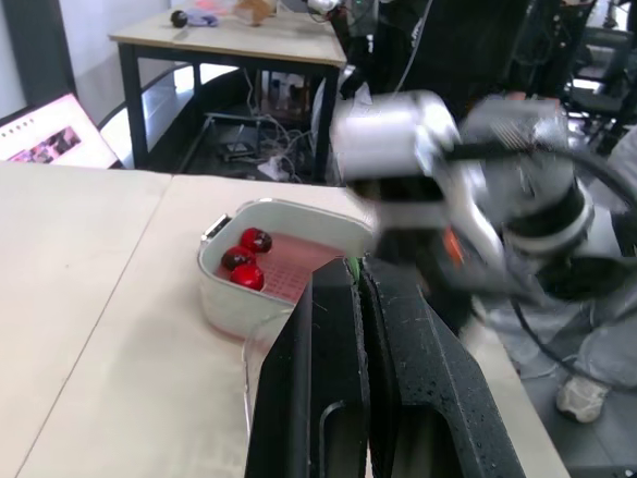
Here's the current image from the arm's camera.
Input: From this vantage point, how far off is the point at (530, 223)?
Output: Maybe 9.6 in.
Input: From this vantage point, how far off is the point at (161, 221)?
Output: Maybe 20.9 in.
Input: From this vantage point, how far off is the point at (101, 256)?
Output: Maybe 18.4 in.
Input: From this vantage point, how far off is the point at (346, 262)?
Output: Maybe 3.4 in.
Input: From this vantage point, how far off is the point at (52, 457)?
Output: Maybe 11.2 in.
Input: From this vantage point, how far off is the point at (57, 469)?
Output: Maybe 11.0 in.
